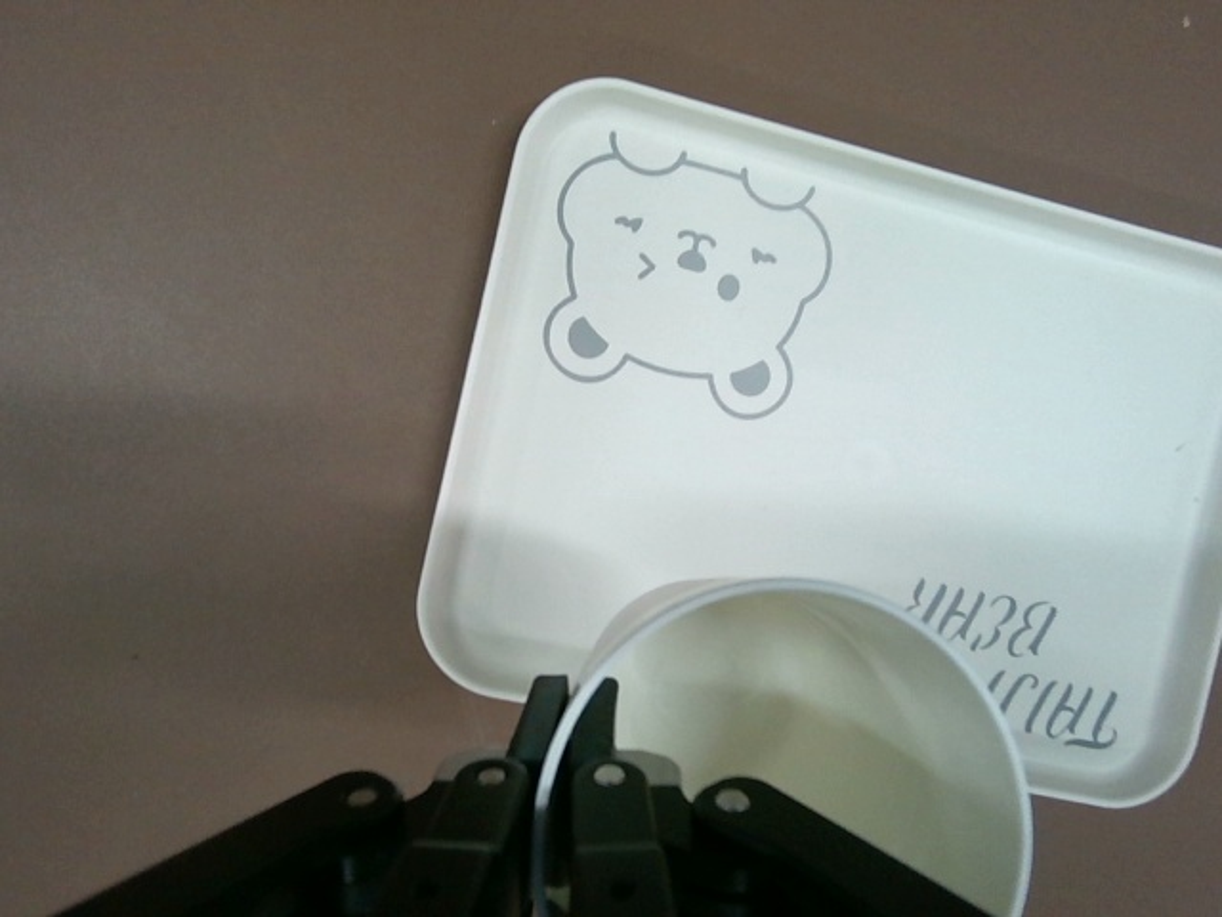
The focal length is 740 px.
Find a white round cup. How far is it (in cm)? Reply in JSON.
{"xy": [804, 686], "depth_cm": 19.1}
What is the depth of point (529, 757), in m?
0.128
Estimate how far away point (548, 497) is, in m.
0.269
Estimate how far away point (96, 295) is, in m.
0.254
